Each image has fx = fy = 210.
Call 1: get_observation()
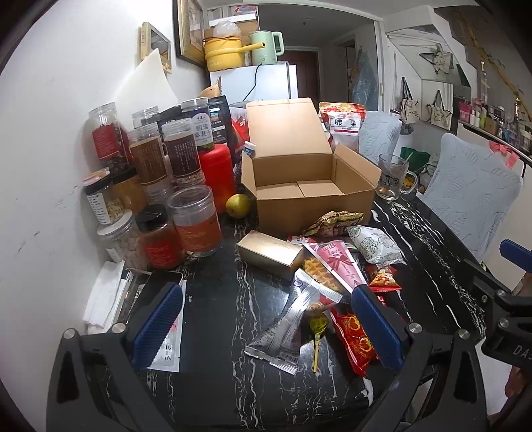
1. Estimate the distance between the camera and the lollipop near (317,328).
roughly 0.222 m
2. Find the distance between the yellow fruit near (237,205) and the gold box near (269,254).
roughly 0.162 m
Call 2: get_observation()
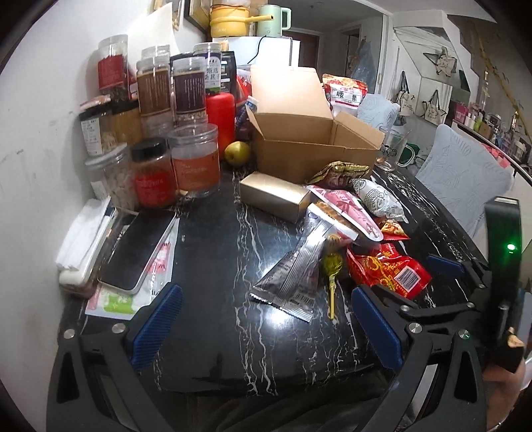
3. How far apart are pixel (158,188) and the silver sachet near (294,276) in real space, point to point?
roughly 0.239 m
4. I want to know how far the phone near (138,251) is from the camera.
roughly 0.228 m
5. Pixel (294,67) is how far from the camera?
roughly 0.547 m
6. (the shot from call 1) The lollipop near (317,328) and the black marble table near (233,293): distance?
roughly 0.139 m
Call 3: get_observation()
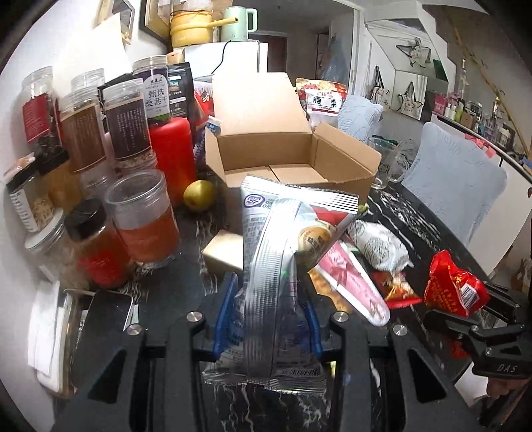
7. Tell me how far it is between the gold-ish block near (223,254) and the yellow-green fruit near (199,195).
roughly 0.133 m
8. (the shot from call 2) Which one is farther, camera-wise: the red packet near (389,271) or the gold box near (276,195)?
the gold box
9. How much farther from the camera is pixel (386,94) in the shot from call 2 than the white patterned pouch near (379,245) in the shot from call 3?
1.316 m
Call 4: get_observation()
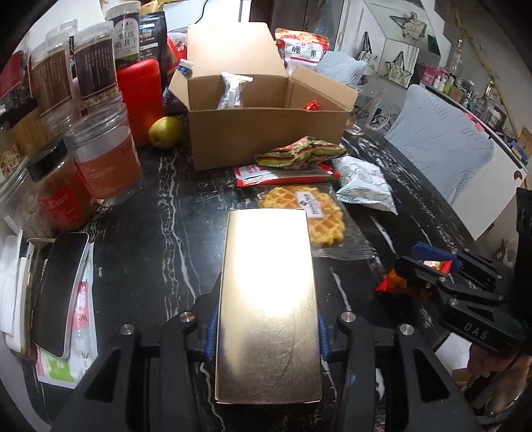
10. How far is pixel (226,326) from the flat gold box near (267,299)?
roughly 0.022 m
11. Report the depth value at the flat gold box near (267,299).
roughly 0.086 m
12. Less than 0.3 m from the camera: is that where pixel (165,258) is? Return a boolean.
true
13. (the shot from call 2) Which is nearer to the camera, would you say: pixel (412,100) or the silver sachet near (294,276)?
the silver sachet near (294,276)
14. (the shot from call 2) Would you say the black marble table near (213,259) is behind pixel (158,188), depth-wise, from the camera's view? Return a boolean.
false
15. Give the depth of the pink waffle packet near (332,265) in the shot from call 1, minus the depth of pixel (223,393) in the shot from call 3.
0.140 m
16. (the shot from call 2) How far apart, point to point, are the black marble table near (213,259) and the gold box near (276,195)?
roughly 0.122 m
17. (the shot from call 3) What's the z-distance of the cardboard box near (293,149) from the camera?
roughly 0.477 m
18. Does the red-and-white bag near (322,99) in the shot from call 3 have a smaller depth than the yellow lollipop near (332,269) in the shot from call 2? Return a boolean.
false
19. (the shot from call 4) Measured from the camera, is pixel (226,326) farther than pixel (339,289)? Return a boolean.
false
